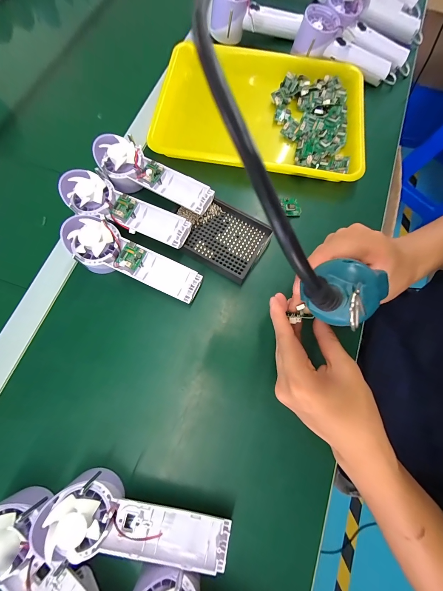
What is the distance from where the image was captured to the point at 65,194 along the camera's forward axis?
1.013 feet

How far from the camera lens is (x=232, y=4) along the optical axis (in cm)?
40.3

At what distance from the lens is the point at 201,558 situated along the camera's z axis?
228 mm

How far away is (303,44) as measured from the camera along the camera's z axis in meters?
0.411

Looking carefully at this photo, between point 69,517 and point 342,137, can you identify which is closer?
point 69,517

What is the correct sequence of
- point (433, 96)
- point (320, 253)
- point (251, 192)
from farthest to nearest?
point (433, 96), point (251, 192), point (320, 253)

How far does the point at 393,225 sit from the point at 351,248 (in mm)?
733

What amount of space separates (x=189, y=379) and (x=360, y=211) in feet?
1.200

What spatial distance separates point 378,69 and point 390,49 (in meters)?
0.050

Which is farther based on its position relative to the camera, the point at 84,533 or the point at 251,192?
the point at 251,192

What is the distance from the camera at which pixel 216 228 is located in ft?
1.112

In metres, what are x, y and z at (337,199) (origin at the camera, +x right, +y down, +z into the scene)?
(0.186, -0.154, 0.380)

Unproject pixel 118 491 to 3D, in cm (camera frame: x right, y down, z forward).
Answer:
(-10.6, 20.2, 24.4)

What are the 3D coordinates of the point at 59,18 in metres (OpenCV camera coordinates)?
(-0.413, -0.705, 0.603)

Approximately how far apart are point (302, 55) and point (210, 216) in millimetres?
359

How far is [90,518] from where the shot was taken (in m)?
0.220

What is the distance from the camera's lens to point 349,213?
1.247 feet

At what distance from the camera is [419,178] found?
46.90 inches

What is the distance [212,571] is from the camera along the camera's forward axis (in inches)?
8.77

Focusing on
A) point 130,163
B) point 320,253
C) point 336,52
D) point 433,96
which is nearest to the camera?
point 320,253

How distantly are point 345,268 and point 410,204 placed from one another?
1.329 metres

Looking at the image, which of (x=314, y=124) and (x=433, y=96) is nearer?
(x=314, y=124)

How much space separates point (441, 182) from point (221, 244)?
4.799 ft
